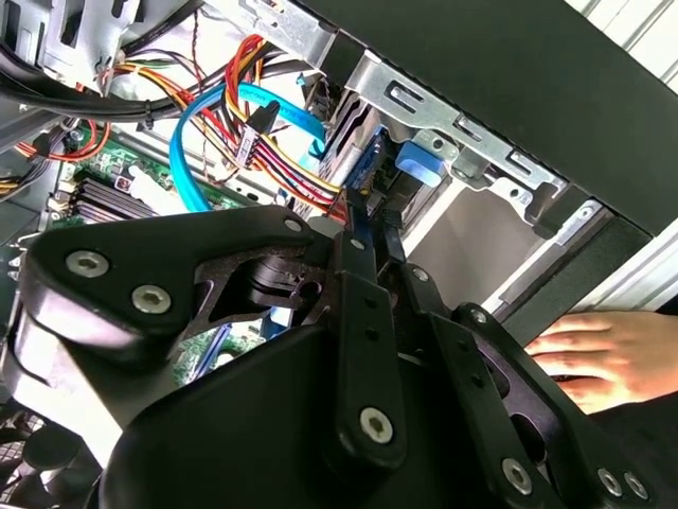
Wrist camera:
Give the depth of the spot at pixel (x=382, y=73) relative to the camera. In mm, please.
It's roughly 123 mm from the lens.
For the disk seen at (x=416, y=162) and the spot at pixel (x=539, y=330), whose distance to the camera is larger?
It would be the spot at pixel (x=539, y=330).
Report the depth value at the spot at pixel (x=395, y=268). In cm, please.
13.0 cm or so.
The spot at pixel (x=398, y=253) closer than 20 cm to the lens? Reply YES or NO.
YES.
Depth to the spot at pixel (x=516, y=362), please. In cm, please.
Roughly 10.8 cm from the viewpoint.
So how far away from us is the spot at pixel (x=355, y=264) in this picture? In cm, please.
Maybe 11.0 cm.
